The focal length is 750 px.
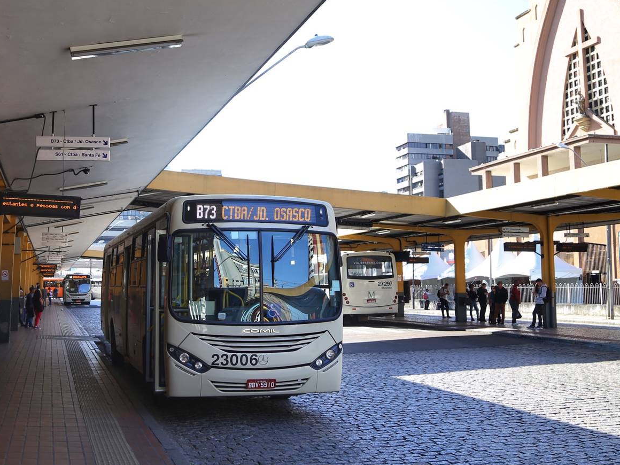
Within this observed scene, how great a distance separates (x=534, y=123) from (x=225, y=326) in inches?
1761

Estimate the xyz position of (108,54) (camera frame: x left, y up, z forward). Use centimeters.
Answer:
(232, 205, 837)

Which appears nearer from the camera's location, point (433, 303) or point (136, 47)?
point (136, 47)

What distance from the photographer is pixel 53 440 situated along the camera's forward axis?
803 centimetres

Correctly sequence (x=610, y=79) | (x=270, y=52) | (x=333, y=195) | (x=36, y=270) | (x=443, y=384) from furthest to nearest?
(x=36, y=270) → (x=610, y=79) → (x=333, y=195) → (x=443, y=384) → (x=270, y=52)

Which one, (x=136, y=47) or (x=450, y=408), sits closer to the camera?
(x=136, y=47)

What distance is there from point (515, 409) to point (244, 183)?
16.7 meters

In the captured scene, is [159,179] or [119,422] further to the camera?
[159,179]

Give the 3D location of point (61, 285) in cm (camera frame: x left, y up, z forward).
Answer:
(2625, -558, 7718)

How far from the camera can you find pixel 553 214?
29798 millimetres

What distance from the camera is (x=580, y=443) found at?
8.45 m

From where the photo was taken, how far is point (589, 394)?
481 inches

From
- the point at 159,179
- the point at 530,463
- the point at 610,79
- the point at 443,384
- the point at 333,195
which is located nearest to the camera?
the point at 530,463

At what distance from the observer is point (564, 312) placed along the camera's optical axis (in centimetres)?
4290

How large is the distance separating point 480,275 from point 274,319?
4421 centimetres

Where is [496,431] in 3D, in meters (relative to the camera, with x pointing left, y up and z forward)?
(-2.16, -2.32, 9.08)

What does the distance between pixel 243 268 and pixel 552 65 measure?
4454 cm

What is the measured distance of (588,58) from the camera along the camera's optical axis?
47.7 m

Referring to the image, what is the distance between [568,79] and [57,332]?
35.6m

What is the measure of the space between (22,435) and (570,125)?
44654 millimetres

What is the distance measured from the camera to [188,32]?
8172mm

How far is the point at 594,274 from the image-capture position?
49.2m

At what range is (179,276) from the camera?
32.2 feet
